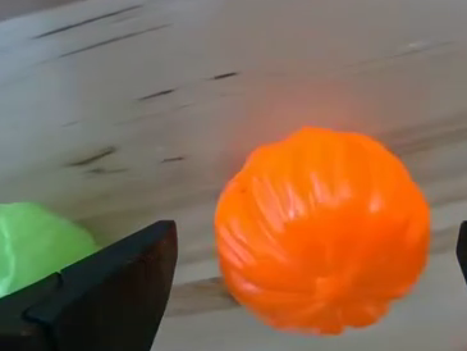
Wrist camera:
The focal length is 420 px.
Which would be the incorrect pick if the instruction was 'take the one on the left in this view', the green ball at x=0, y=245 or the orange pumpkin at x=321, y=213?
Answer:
the orange pumpkin
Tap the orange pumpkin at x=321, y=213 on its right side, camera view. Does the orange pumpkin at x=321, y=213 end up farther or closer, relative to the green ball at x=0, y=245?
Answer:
closer
